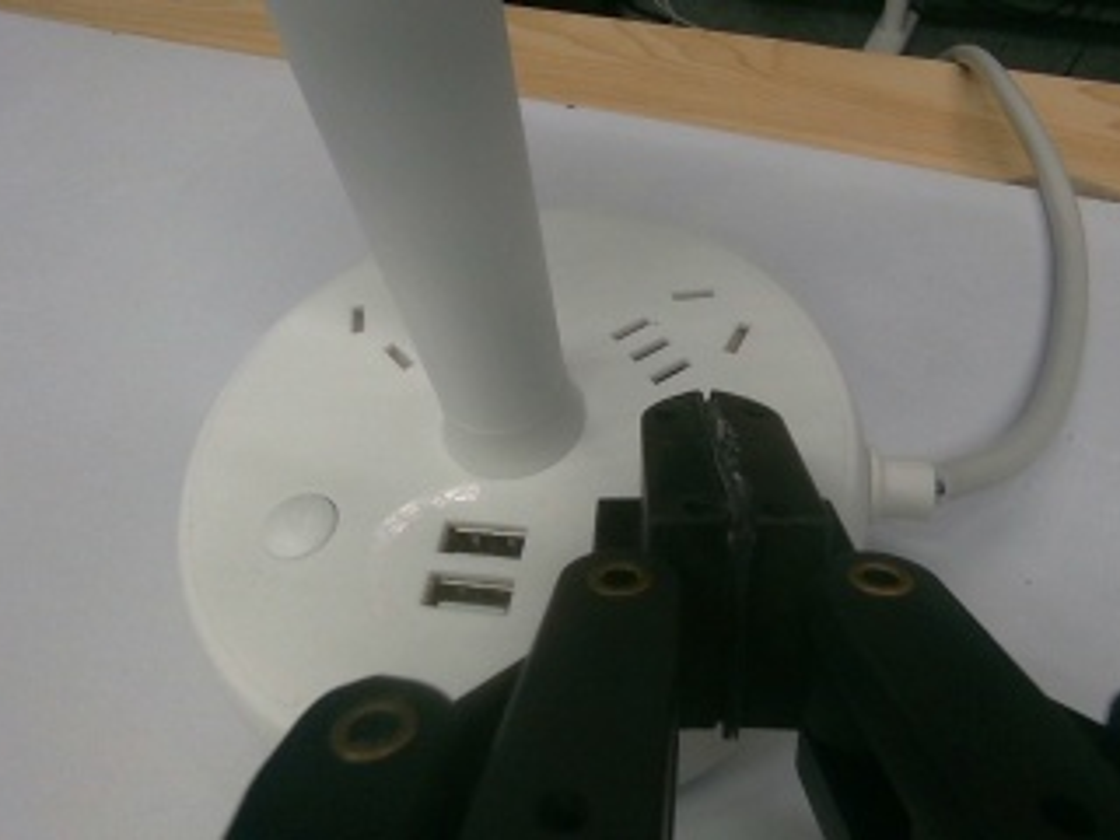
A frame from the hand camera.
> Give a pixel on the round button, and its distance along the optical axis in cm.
(299,526), 12 cm
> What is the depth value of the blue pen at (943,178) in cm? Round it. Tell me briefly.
I can't find the blue pen in this picture.
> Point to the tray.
No tray in view, so I can't say.
